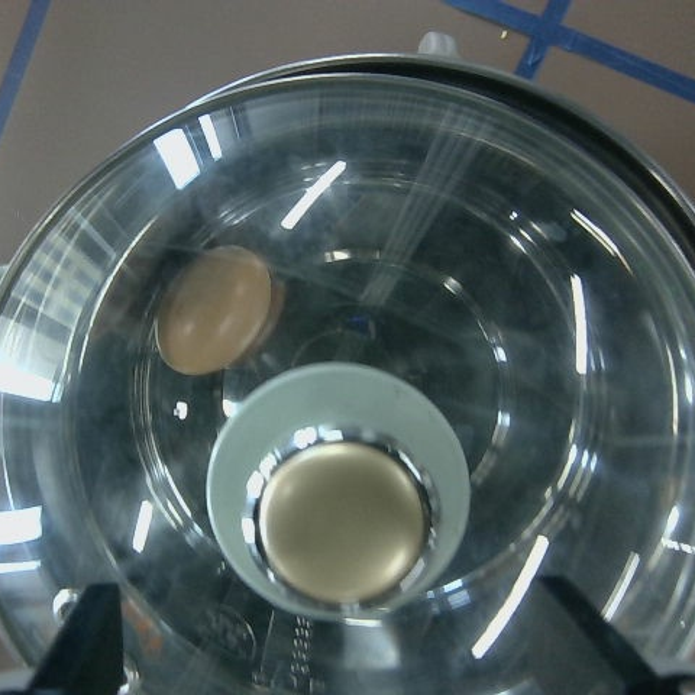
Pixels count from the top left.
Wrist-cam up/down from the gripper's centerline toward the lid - Up.
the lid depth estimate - 153 mm.
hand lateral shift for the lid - 15 mm to the right.
